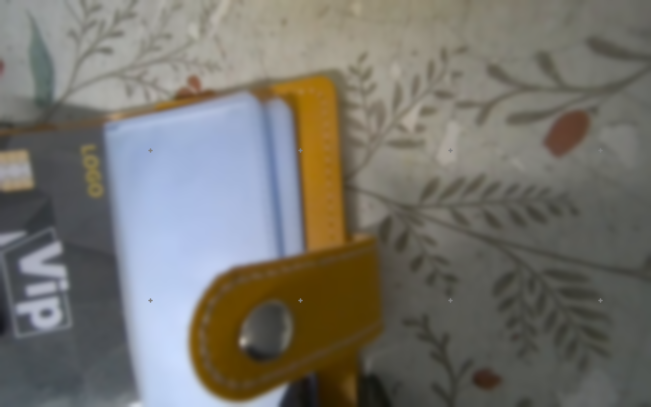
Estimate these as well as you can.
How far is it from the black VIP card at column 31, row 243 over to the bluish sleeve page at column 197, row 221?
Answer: 56mm
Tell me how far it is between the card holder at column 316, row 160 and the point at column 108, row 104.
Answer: 79mm
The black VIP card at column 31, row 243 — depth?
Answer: 107mm
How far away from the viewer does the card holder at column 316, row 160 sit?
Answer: 91mm
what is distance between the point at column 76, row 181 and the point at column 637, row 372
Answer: 159mm
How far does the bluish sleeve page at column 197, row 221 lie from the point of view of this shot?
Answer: 97mm
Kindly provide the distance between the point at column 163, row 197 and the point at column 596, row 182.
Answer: 112mm
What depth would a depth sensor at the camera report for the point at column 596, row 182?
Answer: 75mm
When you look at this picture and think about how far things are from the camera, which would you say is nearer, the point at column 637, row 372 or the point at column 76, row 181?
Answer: The point at column 637, row 372
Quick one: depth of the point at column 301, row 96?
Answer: 91mm
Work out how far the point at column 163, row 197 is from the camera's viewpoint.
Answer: 99mm
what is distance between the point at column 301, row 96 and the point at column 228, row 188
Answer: 31mm
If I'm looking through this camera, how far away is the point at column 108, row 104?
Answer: 117mm
